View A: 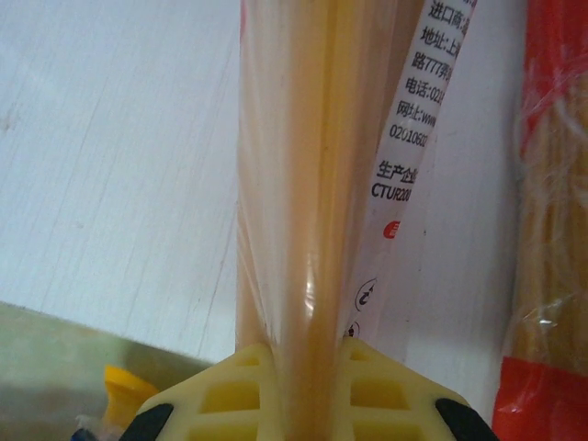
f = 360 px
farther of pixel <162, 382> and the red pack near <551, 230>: pixel <162, 382>
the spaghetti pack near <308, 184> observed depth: 7cm
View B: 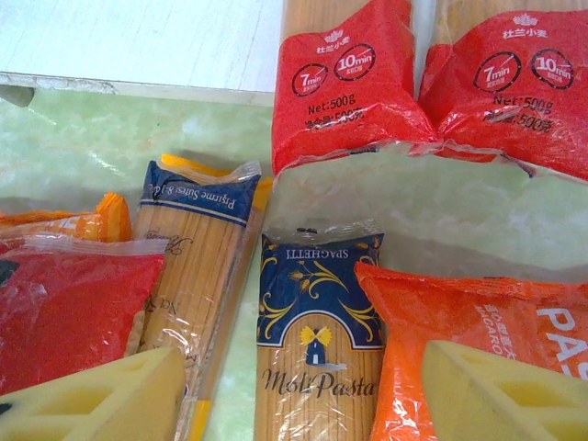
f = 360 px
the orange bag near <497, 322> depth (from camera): 18cm
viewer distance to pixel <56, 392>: 7cm
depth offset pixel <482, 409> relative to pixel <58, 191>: -24cm
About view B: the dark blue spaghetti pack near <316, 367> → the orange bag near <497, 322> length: 10cm
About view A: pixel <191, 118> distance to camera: 18cm
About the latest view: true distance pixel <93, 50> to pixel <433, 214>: 27cm
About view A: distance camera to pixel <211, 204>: 16cm
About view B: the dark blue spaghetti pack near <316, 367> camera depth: 21cm
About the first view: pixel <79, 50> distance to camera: 20cm
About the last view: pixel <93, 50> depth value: 26cm
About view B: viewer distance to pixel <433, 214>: 25cm
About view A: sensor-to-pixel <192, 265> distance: 16cm
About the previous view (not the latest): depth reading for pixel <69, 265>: 17cm
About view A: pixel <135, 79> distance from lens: 19cm
